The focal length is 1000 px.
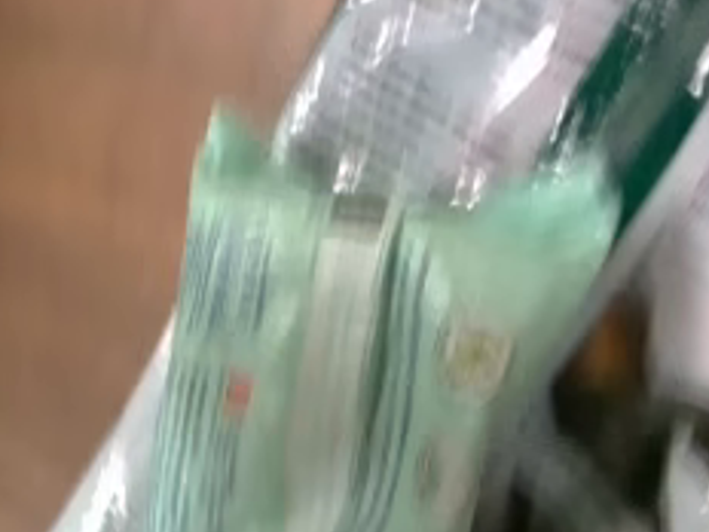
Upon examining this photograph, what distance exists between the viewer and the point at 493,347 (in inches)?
5.89

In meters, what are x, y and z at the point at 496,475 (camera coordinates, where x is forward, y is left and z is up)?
(0.174, -0.023, -0.036)

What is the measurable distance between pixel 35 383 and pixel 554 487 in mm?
153

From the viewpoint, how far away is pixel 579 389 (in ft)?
0.557

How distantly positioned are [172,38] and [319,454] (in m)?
0.122

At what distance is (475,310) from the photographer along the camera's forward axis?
15.1 cm

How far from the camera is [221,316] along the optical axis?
176mm

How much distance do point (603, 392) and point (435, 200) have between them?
4.5cm

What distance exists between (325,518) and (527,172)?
67 mm

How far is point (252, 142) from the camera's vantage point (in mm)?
190

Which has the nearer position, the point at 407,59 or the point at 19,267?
the point at 407,59

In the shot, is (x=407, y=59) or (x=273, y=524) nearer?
(x=273, y=524)

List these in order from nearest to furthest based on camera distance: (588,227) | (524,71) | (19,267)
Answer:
(588,227)
(524,71)
(19,267)

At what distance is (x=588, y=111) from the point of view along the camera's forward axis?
6.71 inches

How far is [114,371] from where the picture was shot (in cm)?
24.7

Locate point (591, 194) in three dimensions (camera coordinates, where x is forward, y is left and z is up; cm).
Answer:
(15.9, -3.5, 1.1)

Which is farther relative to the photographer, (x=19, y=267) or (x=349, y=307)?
(x=19, y=267)

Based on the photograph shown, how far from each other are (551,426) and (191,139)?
111 millimetres

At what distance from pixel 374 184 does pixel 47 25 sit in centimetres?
12.5

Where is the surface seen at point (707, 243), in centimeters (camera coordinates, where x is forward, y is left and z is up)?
(15.9, -5.1, 0.3)

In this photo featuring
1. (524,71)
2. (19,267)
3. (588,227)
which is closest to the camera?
(588,227)

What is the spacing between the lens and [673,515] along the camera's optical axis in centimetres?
15.7

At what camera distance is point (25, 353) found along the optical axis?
268 millimetres
